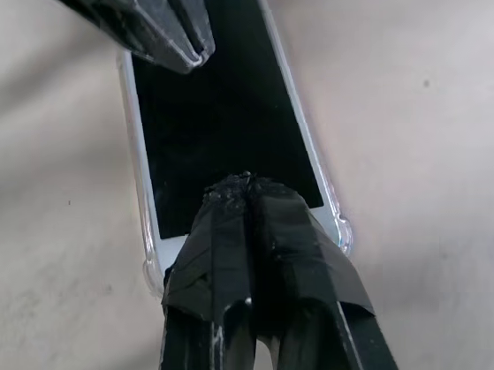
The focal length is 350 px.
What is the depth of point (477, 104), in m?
0.12
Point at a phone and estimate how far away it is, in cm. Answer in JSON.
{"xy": [190, 147], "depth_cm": 11.2}
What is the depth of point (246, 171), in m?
0.11
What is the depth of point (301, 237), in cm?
6.4
